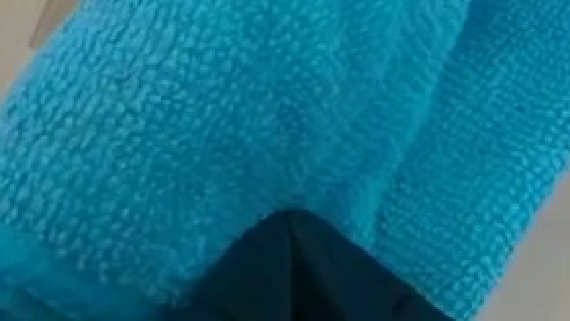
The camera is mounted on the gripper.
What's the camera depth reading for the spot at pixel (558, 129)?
0.127 meters
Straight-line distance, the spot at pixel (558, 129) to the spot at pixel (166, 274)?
0.077 meters
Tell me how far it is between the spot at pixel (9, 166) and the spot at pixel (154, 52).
0.027 meters
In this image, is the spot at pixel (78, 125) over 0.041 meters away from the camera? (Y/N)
Y
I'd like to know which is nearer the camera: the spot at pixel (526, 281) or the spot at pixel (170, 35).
the spot at pixel (170, 35)
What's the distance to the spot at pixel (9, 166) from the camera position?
0.093 meters
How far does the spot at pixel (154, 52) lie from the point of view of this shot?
0.099 meters
